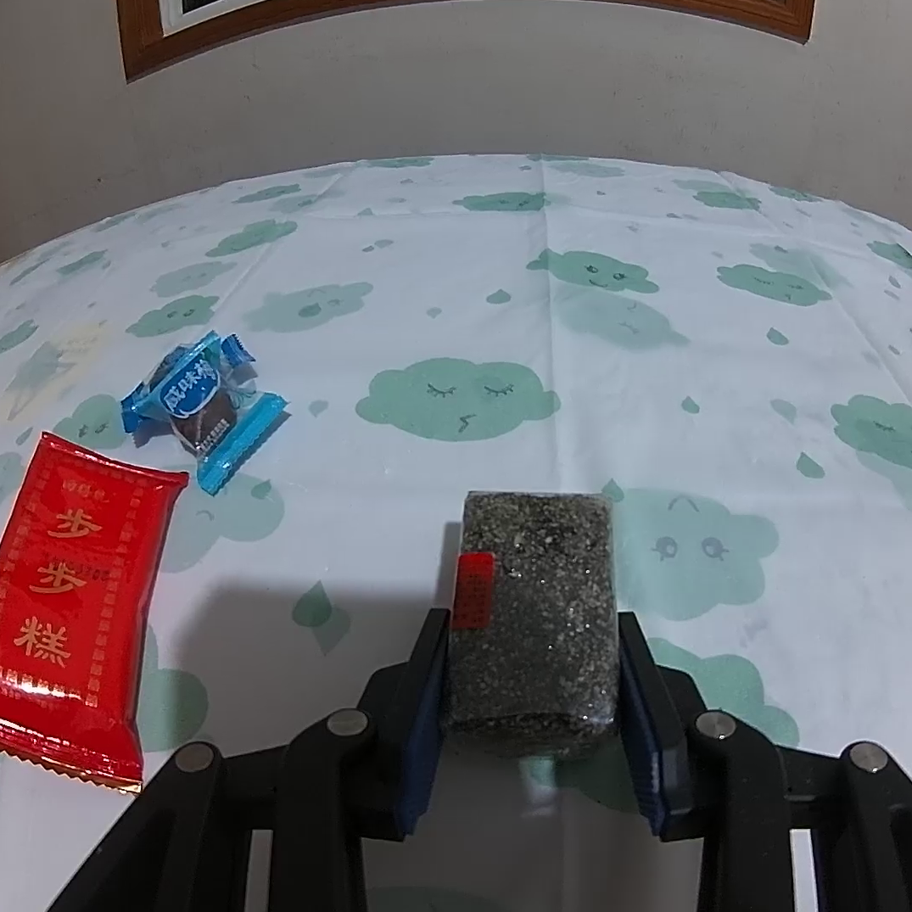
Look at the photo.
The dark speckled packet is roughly 3.2 cm across.
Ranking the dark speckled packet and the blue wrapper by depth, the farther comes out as the blue wrapper.
